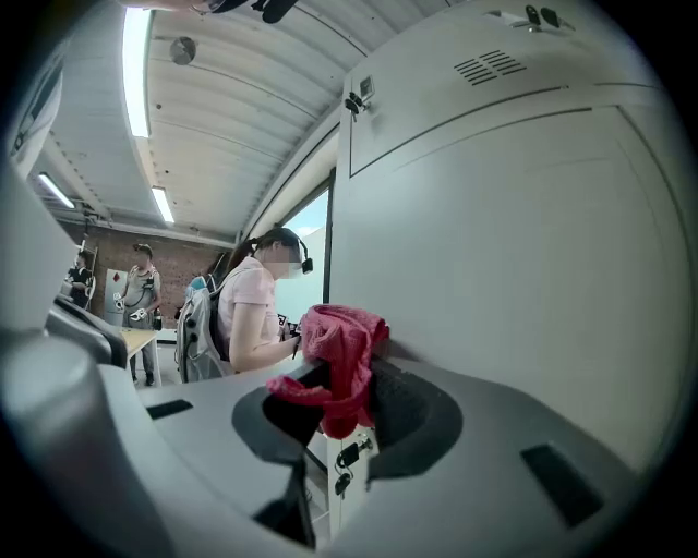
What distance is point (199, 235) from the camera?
2.385m

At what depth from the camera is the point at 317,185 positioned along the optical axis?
154.7cm

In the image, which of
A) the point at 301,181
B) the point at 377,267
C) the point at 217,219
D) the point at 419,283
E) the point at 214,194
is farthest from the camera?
the point at 217,219

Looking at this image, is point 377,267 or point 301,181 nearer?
point 377,267

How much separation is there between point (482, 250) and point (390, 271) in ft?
0.229

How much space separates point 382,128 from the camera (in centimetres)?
16.2

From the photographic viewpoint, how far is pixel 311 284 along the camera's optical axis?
1512 mm

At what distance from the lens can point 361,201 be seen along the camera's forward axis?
17.1 centimetres

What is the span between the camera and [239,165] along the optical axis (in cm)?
141.9

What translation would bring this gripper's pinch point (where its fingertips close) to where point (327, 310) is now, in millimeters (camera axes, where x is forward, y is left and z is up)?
(13, 10, 28)

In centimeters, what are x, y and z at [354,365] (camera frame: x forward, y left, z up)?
(8.8, -0.3, -5.2)

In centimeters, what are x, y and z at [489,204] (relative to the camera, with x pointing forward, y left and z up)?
(8.3, -9.0, 4.7)

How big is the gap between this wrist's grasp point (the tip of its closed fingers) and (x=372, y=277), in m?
0.071

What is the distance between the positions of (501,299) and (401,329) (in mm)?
71

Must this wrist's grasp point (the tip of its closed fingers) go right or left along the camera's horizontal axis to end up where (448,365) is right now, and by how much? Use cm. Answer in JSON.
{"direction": "right", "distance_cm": 7.1}

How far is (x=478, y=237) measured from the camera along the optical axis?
88 mm

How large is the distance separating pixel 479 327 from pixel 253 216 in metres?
2.733

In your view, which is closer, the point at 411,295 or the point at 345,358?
the point at 345,358

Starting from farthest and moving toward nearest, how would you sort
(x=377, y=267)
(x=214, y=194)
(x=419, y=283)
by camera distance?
(x=214, y=194) → (x=377, y=267) → (x=419, y=283)

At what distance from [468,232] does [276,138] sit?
190.0cm

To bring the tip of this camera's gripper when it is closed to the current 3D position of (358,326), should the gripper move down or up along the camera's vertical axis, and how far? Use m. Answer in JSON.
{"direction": "up", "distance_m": 0.021}

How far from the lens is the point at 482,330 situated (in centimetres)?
8.0

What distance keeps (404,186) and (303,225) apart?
1784 mm

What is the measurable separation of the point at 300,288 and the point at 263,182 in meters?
1.416

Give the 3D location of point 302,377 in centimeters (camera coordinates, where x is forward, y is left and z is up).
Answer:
(7.0, 2.3, -4.9)

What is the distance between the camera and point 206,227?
2.395 m
